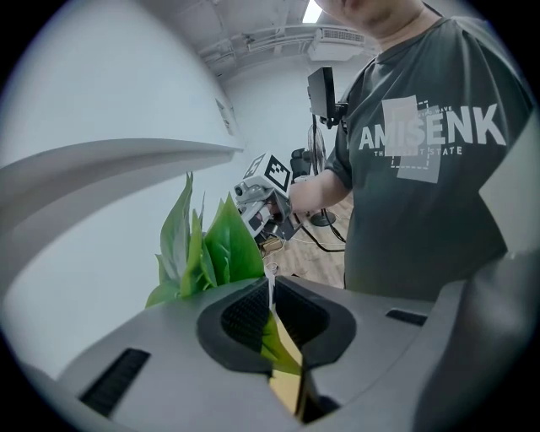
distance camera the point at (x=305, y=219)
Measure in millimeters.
The point at (x=305, y=219) sits 2244 millimeters from the camera.

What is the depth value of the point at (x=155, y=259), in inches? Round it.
The point at (x=155, y=259) is at a depth of 16 inches.

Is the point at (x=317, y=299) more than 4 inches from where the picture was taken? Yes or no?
no

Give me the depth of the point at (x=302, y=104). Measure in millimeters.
The point at (x=302, y=104) appears at a camera distance of 1896 millimeters.

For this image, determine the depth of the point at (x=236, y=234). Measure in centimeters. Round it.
The distance between the lens and the point at (x=236, y=234) is 11 centimeters.

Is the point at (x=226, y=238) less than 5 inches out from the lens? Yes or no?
yes

